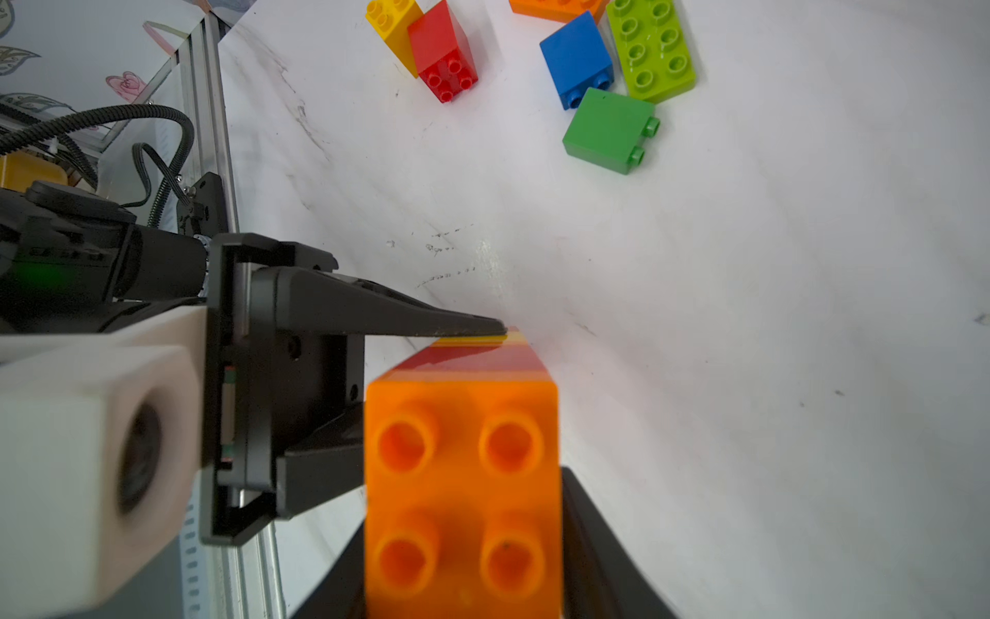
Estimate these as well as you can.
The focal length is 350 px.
Should someone who says the blue brick at (579, 63) appears left of the gripper in the wrist camera view be corrected?
yes
With y measured upward from the image's bottom edge, is the y of the orange lego brick at (462, 452) greater than the y of the blue brick at (579, 63)?
no
